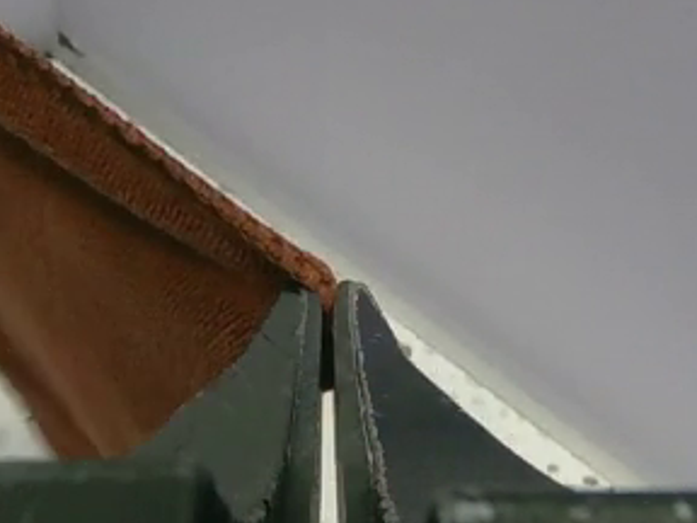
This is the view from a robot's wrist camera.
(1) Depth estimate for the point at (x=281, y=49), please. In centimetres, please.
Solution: 84.2cm.
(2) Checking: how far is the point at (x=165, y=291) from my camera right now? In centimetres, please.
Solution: 15.2cm.
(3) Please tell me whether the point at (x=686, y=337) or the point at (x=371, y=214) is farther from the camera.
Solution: The point at (x=371, y=214).
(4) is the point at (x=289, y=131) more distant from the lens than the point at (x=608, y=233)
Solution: Yep.
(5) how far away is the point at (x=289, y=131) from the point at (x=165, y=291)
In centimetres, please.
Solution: 75.5cm.
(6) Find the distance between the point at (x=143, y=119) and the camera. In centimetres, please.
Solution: 99.3cm.
